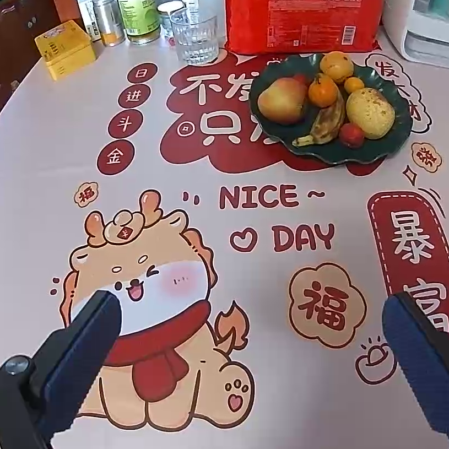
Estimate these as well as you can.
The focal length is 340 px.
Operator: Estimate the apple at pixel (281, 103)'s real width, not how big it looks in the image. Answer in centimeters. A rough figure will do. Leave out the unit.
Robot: 6
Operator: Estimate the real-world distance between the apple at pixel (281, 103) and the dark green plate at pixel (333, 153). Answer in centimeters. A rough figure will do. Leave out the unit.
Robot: 9
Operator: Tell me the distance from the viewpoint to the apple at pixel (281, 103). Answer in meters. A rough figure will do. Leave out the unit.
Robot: 0.41
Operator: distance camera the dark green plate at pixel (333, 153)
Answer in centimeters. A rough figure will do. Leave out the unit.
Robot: 41
